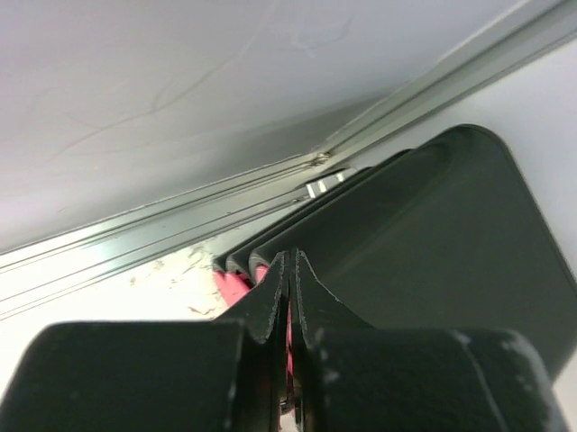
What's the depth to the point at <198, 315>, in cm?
It's about 32.3 centimetres away.
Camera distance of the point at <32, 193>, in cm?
I'd estimate 19.3 centimetres.
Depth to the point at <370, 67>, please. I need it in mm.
211 millimetres.
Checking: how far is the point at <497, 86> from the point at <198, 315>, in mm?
Somewhere around 310 millimetres.
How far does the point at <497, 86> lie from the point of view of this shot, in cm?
Its depth is about 26.1 centimetres.
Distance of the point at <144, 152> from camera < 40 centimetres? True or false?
True
